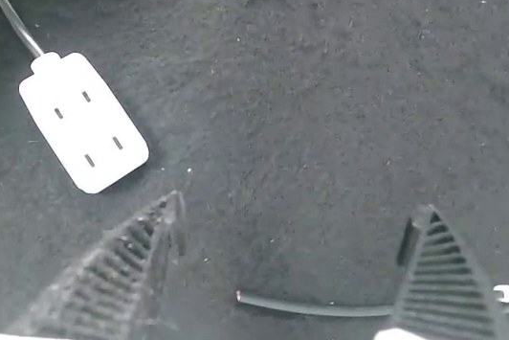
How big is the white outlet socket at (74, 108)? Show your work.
True size ≈ 5.8 cm
Opposite edges: (40, 57), (120, 177)
Size in the image = sqrt((120 - 40)^2 + (177 - 57)^2) = 144 px
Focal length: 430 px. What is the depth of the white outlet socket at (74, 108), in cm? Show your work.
Depth = focal length * true size / size in the image = 430 * 5.8 / 144 = 17.3 cm
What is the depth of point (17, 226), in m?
0.172
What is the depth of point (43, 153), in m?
0.178
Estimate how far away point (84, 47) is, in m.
0.186
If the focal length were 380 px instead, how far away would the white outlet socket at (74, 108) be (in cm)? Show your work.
Depth = focal length * true size / size in the image = 380 * 5.8 / 144 = 15.3 cm
